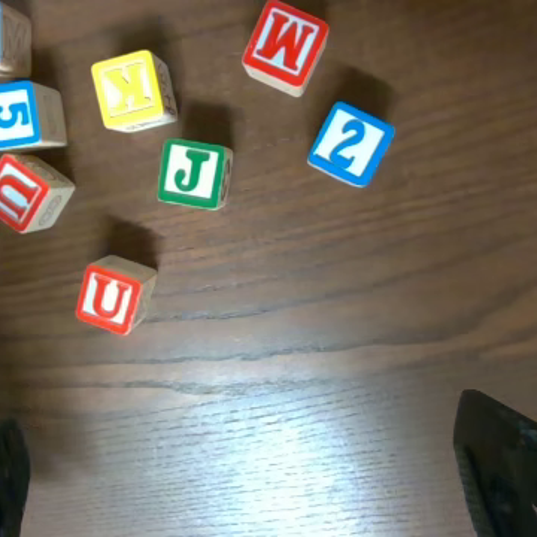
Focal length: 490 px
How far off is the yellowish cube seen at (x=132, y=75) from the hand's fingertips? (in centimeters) 18.5 centimetres away.
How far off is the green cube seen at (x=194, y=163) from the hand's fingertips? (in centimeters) 15.7 centimetres away.
